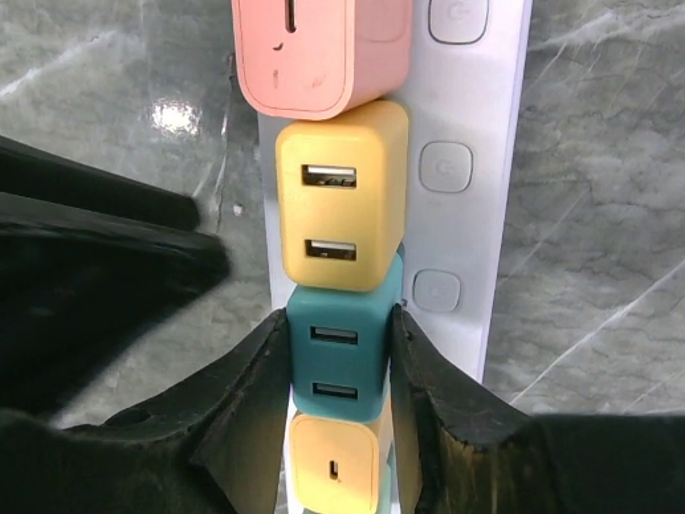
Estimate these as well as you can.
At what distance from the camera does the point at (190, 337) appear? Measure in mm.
I'd say 250 mm.
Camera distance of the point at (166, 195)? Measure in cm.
Somewhere near 14.7 cm.
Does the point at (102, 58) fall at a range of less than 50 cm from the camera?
Yep
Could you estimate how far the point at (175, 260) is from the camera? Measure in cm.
Approximately 12.0 cm.
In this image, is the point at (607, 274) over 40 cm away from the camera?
Nope
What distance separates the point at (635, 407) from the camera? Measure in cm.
20.2 cm from the camera.
